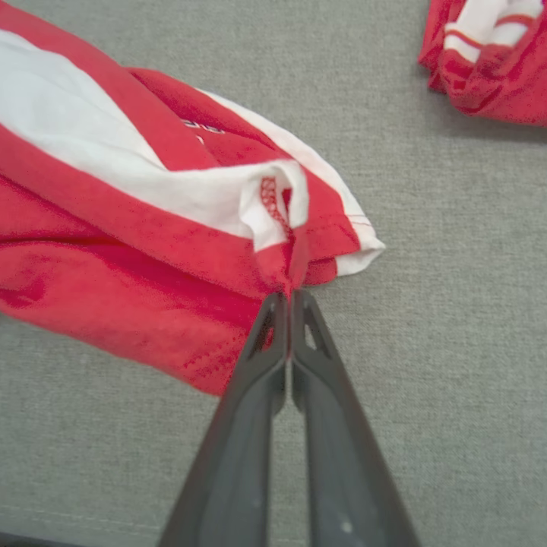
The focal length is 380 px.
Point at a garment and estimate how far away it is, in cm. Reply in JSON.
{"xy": [16, 168], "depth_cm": 11.6}
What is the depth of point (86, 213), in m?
0.116
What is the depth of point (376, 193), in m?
0.176
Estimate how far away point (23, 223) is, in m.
0.122
